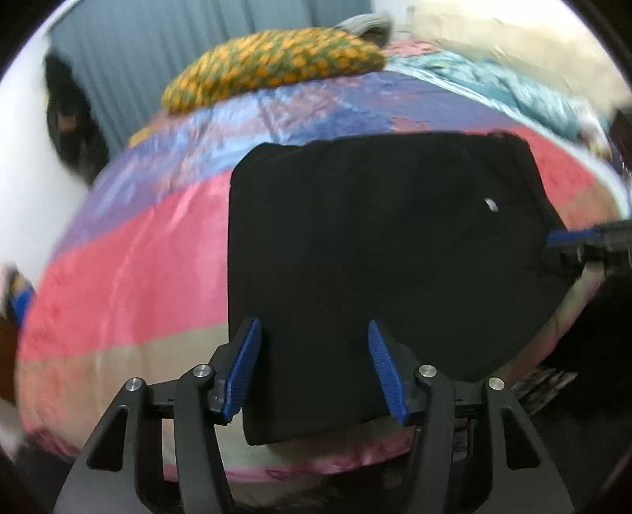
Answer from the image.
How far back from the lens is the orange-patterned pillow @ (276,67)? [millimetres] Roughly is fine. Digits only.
696

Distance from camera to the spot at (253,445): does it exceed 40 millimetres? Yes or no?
yes

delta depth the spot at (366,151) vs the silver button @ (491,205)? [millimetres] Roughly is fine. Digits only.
40

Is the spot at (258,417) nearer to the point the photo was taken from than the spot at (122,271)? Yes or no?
yes

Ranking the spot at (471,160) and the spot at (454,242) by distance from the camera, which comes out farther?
spot at (471,160)

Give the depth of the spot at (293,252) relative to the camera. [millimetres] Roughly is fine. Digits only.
154

